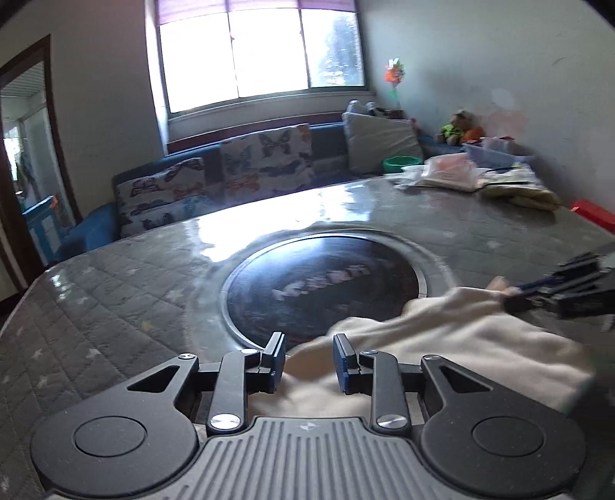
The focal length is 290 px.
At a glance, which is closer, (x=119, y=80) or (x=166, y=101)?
(x=119, y=80)

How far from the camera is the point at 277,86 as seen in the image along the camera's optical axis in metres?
2.34

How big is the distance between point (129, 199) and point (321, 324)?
174.0 centimetres

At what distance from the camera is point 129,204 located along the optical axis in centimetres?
148.2

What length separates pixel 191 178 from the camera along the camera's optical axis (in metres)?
1.61

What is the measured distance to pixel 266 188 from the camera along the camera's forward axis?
1.74m

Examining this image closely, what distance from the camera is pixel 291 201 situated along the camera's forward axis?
22.71 inches

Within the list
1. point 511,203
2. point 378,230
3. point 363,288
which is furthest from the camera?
point 511,203

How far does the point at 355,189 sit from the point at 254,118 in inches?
83.61

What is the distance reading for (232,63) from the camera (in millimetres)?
2095

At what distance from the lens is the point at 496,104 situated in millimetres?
1343

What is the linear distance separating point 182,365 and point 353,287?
0.25 meters

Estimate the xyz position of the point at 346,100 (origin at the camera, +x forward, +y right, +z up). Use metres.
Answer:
(2.475, 0.366, 1.682)

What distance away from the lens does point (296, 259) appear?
37.8cm

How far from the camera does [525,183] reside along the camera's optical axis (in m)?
0.45

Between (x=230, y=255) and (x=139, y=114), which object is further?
(x=139, y=114)

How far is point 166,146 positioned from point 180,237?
176.6cm

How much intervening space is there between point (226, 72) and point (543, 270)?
2832 millimetres

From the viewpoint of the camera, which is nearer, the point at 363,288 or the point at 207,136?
the point at 363,288

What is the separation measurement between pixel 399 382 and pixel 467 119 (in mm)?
2196

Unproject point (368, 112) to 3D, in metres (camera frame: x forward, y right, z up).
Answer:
(1.945, 0.449, 1.216)

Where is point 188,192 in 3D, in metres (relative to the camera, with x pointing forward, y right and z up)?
(1.610, -0.750, 0.478)

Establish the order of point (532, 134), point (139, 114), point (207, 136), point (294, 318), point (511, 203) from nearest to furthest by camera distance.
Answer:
1. point (294, 318)
2. point (511, 203)
3. point (532, 134)
4. point (139, 114)
5. point (207, 136)
